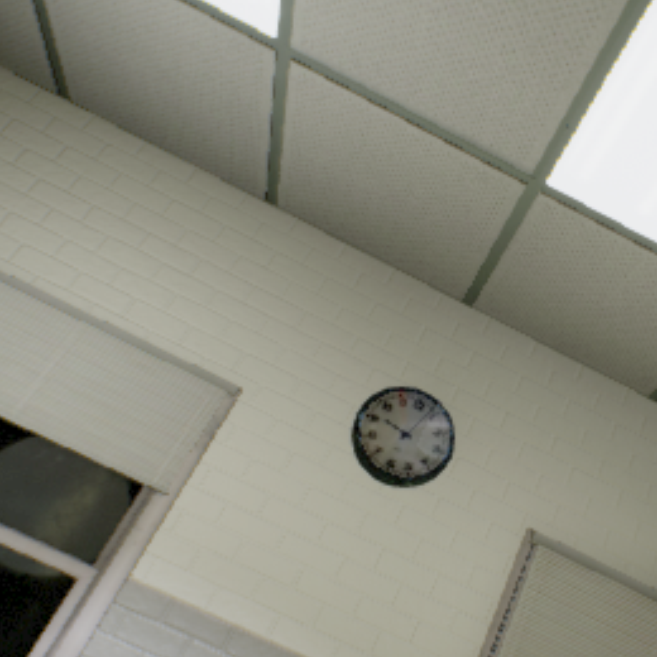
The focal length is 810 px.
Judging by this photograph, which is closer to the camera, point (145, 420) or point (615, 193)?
point (615, 193)

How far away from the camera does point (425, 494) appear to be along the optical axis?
3.37m

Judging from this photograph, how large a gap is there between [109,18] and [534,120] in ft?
5.55

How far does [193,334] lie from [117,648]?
1255mm

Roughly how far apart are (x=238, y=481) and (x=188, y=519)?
9.2 inches

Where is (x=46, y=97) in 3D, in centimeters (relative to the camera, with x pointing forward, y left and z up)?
(401, 119, 101)

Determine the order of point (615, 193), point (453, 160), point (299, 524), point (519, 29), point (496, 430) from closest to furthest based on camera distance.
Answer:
point (519, 29) → point (615, 193) → point (453, 160) → point (299, 524) → point (496, 430)

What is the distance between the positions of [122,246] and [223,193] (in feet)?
1.66

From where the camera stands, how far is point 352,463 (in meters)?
3.40

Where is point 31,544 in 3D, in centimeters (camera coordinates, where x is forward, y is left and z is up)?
(328, 106, -82)

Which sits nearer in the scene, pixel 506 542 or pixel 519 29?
pixel 519 29

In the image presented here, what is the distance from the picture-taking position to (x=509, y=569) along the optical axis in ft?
10.7

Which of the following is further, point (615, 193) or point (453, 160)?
point (453, 160)

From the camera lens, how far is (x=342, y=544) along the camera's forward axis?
326 cm

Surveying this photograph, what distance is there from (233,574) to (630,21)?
2375 mm

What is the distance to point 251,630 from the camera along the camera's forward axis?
3093 millimetres

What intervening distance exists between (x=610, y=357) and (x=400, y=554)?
130 centimetres

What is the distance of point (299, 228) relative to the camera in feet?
12.7

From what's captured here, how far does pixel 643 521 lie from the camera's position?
11.2ft

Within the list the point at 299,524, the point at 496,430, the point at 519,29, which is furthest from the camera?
the point at 496,430

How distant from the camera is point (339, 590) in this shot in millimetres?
3180

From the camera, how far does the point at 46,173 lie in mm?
3844

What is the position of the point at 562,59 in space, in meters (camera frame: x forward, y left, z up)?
(2.39, -0.72, 0.81)
